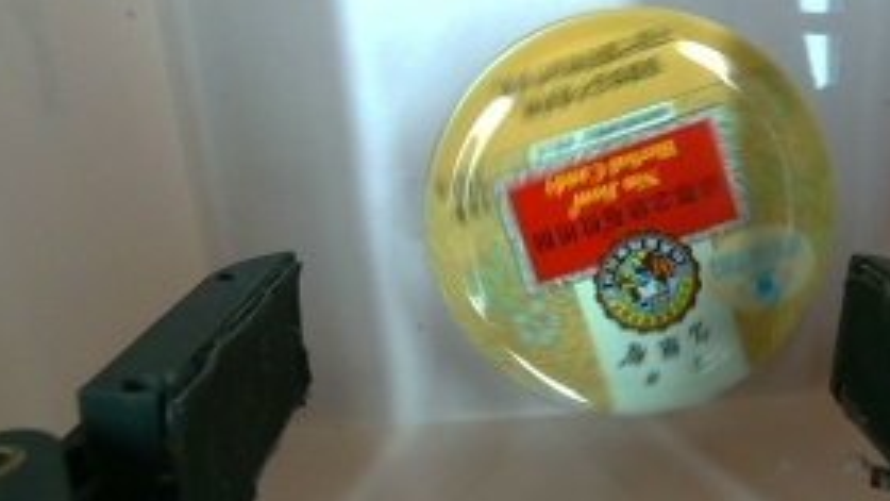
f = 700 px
the round gold candy tin near (633, 183) est. width: 0.07 m.
the round gold candy tin near (633, 183) camera distance: 0.12 m.
